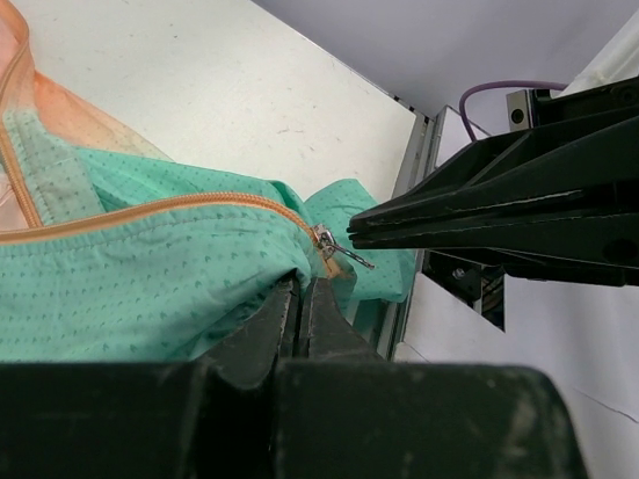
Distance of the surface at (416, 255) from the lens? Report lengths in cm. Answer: 47.9 centimetres
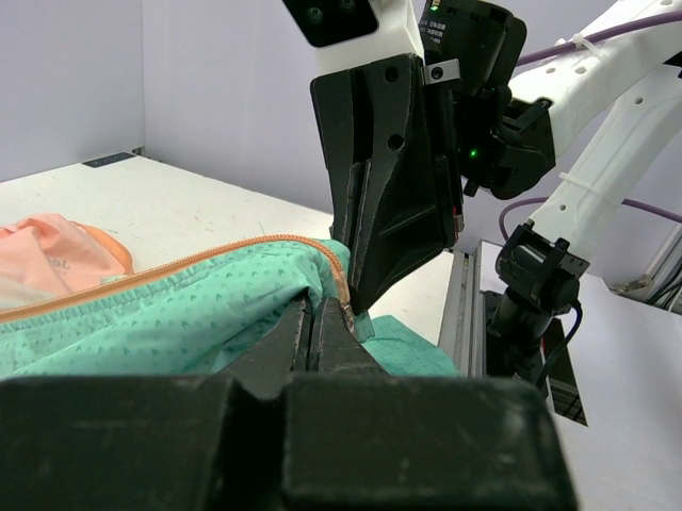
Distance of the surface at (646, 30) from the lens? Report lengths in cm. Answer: 33.0 centimetres
